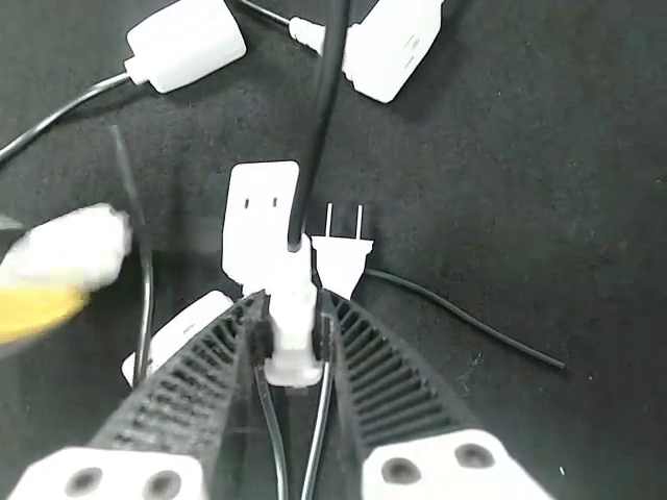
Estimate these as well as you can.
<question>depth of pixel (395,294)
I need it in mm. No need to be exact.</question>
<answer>approx. 190 mm</answer>
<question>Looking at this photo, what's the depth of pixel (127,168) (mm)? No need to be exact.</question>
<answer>approx. 216 mm</answer>
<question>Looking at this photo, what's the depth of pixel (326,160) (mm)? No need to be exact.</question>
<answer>approx. 207 mm</answer>
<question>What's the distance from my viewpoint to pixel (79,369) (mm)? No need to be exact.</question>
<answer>approx. 196 mm</answer>
